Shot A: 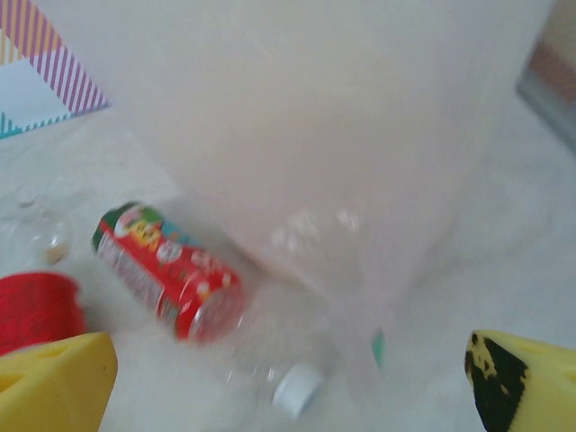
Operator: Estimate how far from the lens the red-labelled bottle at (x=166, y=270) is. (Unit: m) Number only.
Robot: 0.241
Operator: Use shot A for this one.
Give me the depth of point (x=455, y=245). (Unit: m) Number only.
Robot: 0.274
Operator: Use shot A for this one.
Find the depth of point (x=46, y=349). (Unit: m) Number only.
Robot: 0.081
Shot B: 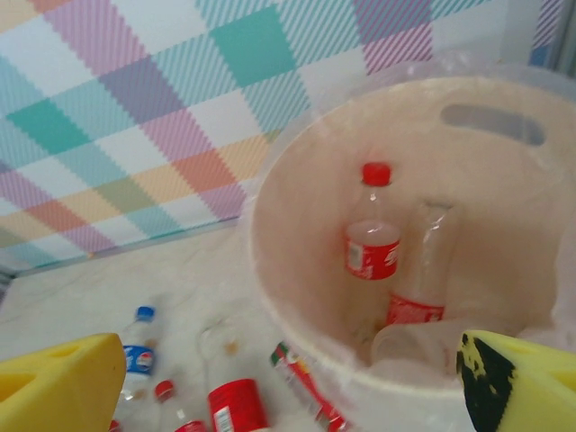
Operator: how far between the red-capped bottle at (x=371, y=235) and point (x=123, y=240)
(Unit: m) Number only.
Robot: 0.610
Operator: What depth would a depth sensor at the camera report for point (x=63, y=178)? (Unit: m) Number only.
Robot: 0.636
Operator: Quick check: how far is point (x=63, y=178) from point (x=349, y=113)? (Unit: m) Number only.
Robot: 0.554
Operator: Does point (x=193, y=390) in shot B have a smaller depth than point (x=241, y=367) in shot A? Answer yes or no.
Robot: No.
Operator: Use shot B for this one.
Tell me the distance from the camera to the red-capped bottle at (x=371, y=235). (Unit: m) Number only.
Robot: 0.399
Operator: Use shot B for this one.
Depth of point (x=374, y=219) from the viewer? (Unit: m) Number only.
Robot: 0.410
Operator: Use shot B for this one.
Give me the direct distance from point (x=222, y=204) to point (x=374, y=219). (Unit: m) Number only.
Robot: 0.376
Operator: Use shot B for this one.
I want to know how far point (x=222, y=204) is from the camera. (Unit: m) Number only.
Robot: 0.708
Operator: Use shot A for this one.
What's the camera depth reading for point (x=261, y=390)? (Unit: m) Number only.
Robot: 0.243
